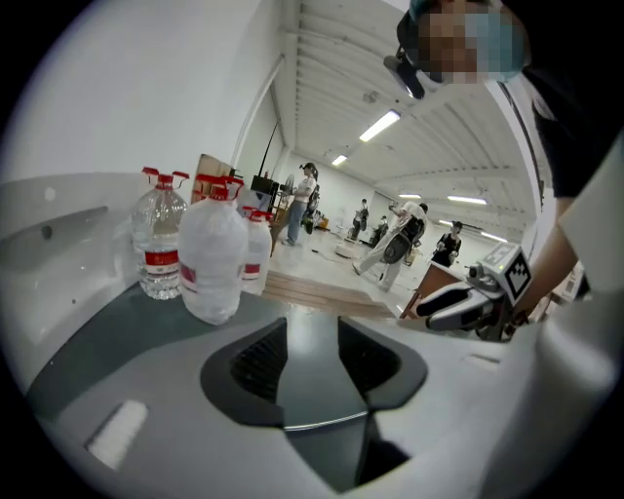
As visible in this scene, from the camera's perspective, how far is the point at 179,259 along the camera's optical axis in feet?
1.31

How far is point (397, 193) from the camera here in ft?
17.36

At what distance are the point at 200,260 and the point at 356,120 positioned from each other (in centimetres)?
356.6

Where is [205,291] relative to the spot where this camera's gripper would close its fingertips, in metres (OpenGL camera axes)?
(-0.392, -0.105, -0.322)

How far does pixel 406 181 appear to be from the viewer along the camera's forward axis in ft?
13.37

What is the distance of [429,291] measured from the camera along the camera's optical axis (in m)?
1.25

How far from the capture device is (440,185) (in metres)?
3.30

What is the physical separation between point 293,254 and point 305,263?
0.30 metres

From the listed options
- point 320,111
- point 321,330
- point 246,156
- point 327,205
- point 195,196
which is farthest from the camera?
point 327,205

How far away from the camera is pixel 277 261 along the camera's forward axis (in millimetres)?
1927

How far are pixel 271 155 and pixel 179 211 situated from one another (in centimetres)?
397.7

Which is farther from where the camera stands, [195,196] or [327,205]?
[327,205]

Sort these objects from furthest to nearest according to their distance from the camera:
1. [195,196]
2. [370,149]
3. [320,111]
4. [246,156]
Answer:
[370,149]
[320,111]
[246,156]
[195,196]

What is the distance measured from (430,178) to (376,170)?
1.94m

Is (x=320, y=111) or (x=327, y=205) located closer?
(x=320, y=111)

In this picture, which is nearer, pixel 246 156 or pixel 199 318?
pixel 199 318

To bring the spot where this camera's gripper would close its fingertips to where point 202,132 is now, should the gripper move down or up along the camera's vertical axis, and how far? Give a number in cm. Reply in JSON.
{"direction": "up", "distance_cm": 92.1}

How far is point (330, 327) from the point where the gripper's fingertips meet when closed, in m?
0.71

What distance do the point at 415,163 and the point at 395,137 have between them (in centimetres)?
108.4

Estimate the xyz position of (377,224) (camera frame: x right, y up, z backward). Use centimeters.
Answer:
(259.1, 91.3, -574.0)

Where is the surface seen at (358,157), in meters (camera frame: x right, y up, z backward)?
(1.393, 2.880, -4.192)

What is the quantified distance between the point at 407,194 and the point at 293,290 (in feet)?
19.20

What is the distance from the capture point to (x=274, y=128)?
9.227 feet

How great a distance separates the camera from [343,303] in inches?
46.86

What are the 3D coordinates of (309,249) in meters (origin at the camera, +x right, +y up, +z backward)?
(-0.106, -0.064, -2.877)

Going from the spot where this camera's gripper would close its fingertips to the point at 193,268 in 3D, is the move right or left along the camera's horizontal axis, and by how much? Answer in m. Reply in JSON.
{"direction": "left", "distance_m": 0.406}

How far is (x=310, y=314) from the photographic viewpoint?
766 mm
